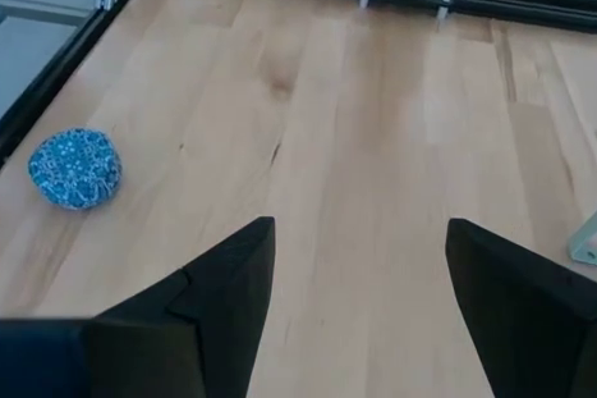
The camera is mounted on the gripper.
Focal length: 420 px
[request] Left or right of the claw is the round blue patterned ball?
[reply] Left
[request] What's the remaining forward stroke to the round blue patterned ball?
[reply] 201 mm
